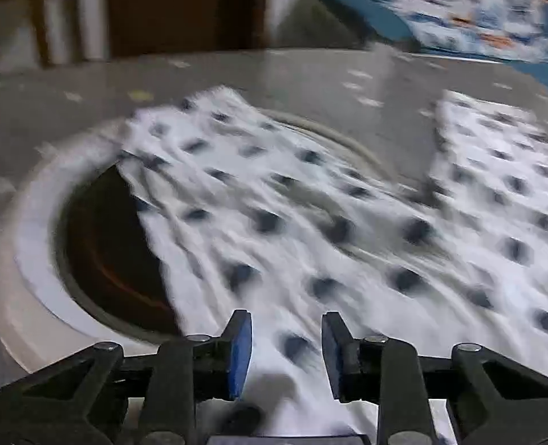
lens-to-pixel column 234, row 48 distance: 2.421m
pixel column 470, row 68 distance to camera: 0.620m
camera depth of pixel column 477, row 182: 0.332m
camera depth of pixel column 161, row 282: 0.247m
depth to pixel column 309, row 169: 0.341m
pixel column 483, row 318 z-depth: 0.211m
